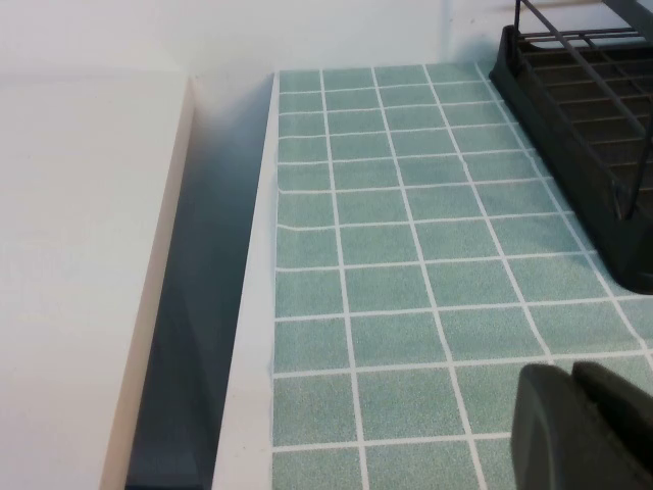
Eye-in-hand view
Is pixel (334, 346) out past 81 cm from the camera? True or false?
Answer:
False.
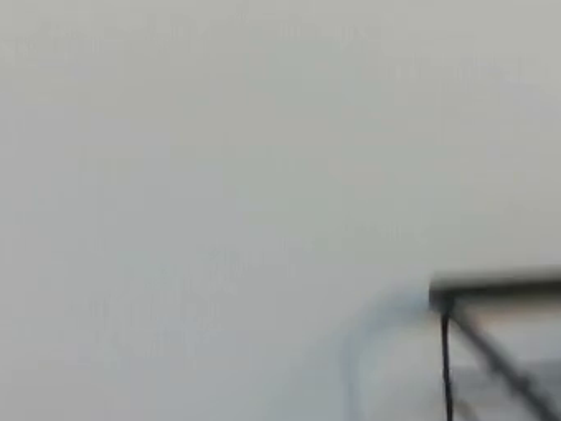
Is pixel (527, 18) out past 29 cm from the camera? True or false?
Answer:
True.
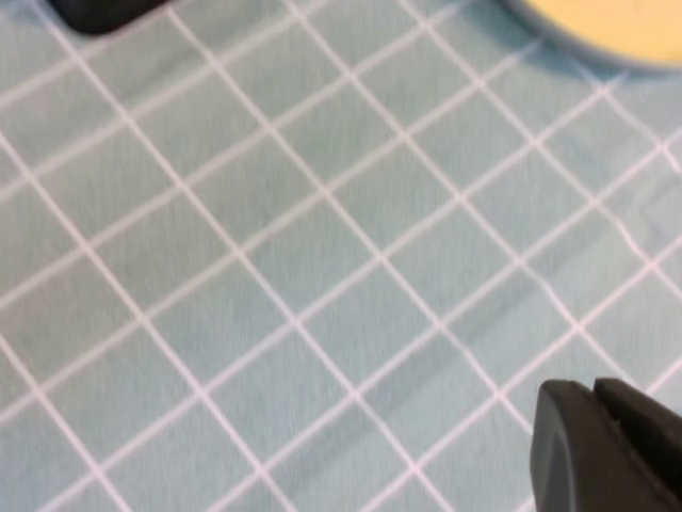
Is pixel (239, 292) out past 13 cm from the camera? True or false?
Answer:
True.
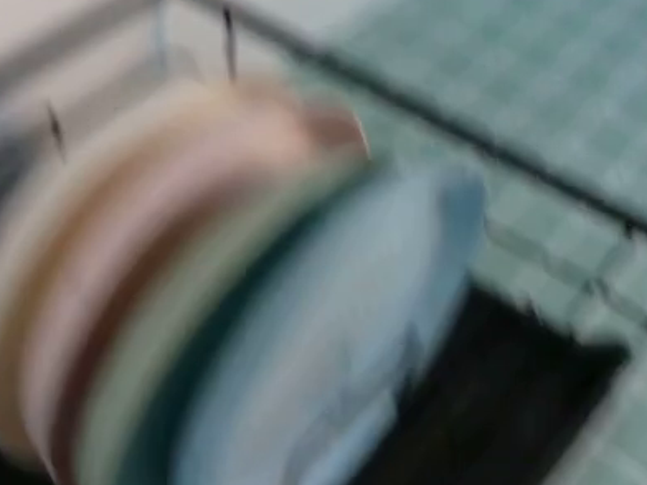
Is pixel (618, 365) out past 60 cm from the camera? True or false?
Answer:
False.
